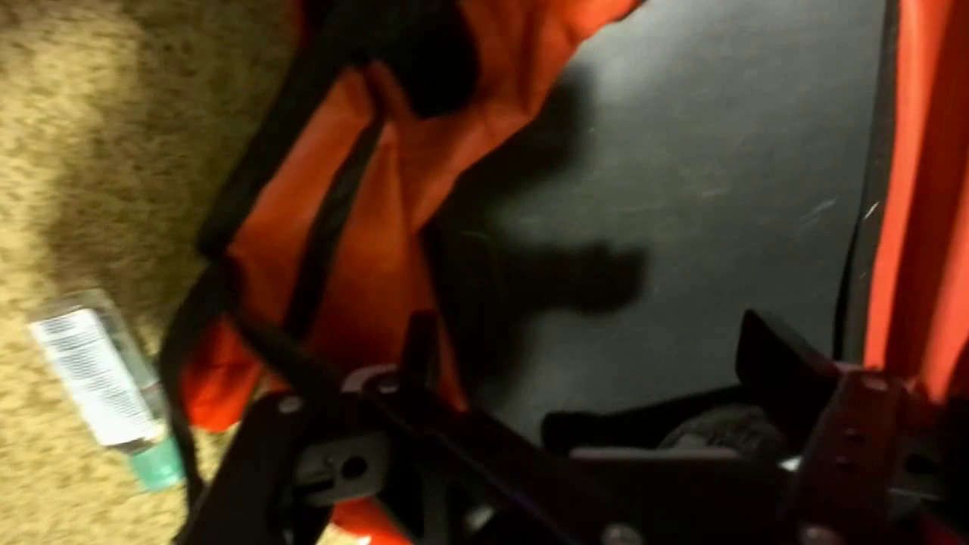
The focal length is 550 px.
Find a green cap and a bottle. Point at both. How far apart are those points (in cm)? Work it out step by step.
Green cap: pixel (156, 462), depth: about 29.8 cm
Bottle: pixel (79, 330), depth: about 26.4 cm
Difference in the image plane: about 7.6 cm
Depth difference = 29.8 - 26.4 = 3.4 cm
Total distance = sqrt(difference in the image plane^2 + depth difference^2) = sqrt(7.6^2 + 3.4^2) = 8.3 cm
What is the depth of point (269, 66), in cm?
24.3
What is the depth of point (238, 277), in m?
0.209
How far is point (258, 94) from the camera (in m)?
0.248
